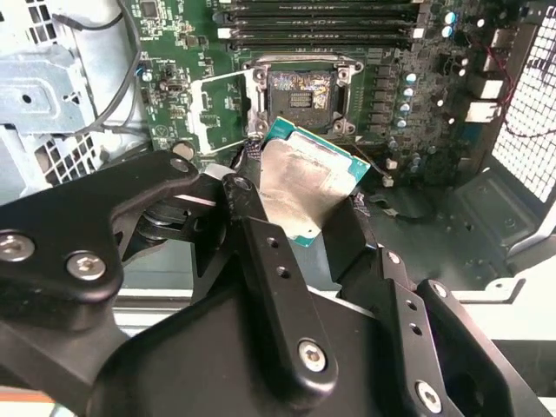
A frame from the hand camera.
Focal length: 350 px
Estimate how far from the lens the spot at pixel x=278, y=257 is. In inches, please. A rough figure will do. 3 in
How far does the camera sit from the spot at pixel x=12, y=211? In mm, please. 62 mm
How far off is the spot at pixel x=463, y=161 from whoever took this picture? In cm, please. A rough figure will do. 31 cm
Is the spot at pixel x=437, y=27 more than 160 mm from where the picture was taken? yep
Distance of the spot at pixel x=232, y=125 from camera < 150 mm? nope
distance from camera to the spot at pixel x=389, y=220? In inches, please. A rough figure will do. 13 in
